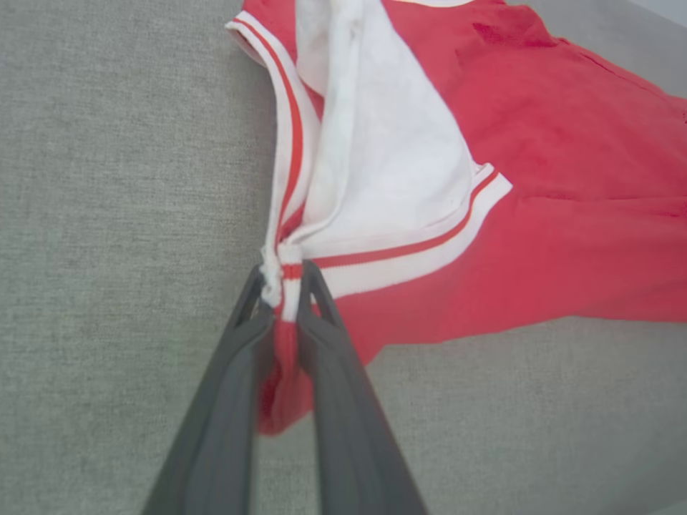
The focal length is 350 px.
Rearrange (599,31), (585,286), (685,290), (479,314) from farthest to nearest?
(599,31) > (685,290) > (585,286) > (479,314)

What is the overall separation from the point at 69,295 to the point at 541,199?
0.832ft

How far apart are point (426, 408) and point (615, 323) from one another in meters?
0.154

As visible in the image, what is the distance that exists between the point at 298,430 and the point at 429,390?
0.072 metres

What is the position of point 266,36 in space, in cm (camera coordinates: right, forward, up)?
(-3.7, 16.1, 10.7)

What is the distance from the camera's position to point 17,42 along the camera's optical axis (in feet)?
0.484

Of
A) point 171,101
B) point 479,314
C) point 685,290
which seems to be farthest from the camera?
point 685,290

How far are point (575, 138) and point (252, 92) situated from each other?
0.224 m

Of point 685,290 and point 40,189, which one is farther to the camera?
point 685,290

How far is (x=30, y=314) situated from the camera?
127mm

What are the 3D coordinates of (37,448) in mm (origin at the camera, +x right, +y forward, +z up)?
(-118, 121, -75)

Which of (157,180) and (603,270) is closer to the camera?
(157,180)

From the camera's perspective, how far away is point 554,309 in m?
0.216

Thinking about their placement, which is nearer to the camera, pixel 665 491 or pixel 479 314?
pixel 479 314

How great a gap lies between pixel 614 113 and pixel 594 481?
0.261 metres

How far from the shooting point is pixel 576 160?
9.90 inches

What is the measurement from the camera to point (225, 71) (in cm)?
18.2

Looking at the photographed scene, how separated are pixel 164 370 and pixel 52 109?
133 millimetres

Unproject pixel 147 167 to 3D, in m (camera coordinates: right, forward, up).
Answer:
(-0.093, 0.155, 0.043)

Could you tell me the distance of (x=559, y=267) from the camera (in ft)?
0.699

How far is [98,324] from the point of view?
0.136 metres

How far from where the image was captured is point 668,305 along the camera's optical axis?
256 millimetres

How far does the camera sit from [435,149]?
0.481 feet
